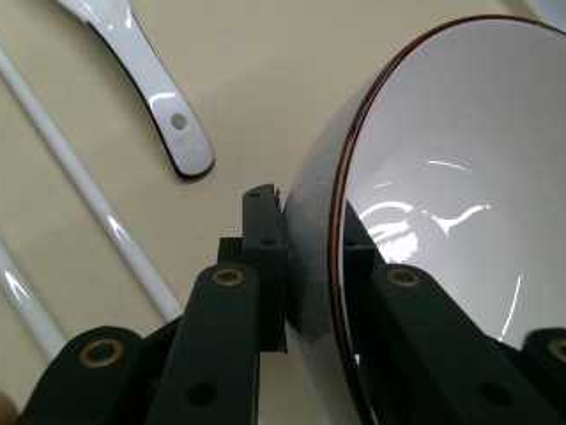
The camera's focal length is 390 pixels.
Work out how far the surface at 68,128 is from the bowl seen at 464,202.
16.0 centimeters
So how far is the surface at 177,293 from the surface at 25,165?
6.6 centimeters
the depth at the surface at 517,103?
14.1 centimeters
